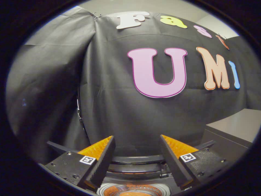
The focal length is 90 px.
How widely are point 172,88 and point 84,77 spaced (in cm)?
42.9

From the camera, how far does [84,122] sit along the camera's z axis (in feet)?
1.34

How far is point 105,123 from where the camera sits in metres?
0.40

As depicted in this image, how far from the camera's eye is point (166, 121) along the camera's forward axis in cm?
36.6

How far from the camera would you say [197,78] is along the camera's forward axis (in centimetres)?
33.7

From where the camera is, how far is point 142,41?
37.9 cm

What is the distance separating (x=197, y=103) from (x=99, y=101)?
1.563 feet

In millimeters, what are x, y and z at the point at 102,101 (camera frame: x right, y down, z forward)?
(-135, 14, 406)

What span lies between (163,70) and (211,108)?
1.143 feet

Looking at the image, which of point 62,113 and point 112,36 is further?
point 112,36

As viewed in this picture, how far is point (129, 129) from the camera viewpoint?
1.267 feet

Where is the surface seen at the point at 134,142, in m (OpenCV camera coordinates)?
(0.014, 0.251, 0.387)

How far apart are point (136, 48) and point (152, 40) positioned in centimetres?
10.6

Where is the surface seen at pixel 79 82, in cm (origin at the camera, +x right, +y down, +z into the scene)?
(-26.0, -8.9, 39.5)

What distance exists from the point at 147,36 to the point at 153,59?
18.6cm

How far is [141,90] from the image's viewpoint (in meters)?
0.38

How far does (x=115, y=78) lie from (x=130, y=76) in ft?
0.23

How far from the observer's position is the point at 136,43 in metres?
0.39

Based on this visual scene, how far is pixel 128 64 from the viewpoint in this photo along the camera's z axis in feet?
1.28
